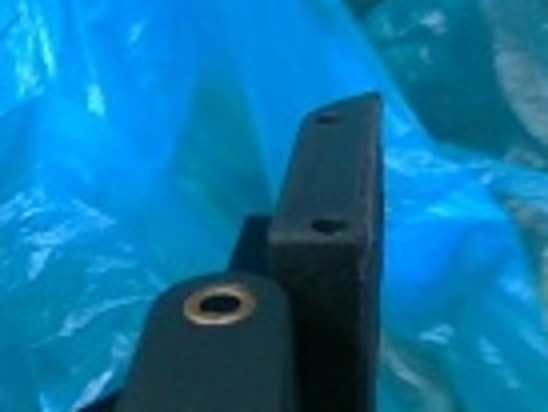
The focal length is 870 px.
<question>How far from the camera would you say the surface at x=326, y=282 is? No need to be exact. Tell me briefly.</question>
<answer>0.08 m.</answer>
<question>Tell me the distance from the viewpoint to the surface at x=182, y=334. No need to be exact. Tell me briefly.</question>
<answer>Roughly 0.07 m from the viewpoint.</answer>
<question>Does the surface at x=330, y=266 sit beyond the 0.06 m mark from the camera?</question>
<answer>Yes.</answer>
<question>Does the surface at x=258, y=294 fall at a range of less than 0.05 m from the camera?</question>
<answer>No.</answer>
